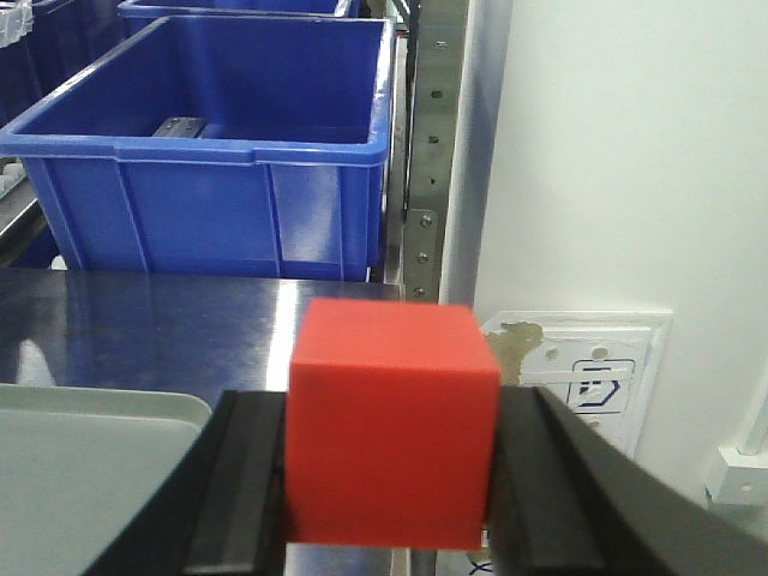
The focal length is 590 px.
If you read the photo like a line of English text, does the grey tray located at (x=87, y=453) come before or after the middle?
before
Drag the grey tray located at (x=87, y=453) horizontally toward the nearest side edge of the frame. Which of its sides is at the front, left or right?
left
